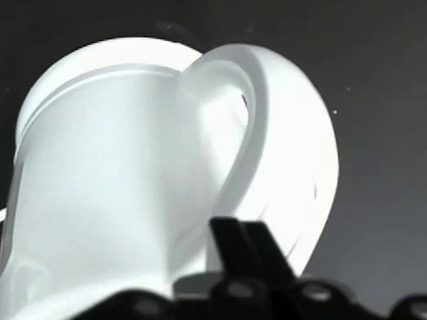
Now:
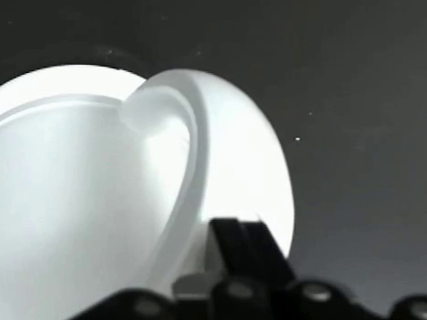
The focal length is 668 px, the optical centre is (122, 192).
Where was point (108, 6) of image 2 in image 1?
out of view
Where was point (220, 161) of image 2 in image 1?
[280, 124]
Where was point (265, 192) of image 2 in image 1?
[317, 152]
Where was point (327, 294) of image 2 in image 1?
on the gripper
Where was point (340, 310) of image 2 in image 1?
on the gripper
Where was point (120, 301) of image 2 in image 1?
on the gripper
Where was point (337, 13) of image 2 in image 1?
out of view
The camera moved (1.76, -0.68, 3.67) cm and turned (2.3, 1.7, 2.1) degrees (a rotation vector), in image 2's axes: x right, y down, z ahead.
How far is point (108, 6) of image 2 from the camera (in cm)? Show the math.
Match in image 1: out of view, so can't triangulate
Depth ≈ 31.0 cm
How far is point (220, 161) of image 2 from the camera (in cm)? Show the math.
Match in image 1: (280, 124)
Lens distortion: small
With the camera's turn undone = (280, 124) rotated by (-2.3, -1.7, -2.1) degrees = (257, 146)
Shift in x = 257 - 220 = 37 px
Pixels from centre = 257 - 122 = 135 px
Depth = (focal length * move right - pixels from centre * move ahead) / shift = (668 * 1.76 - 135 * 3.67) / 37 = (1175.68 - 495.45) / 37 = 680.23 / 37 = 18.4 cm
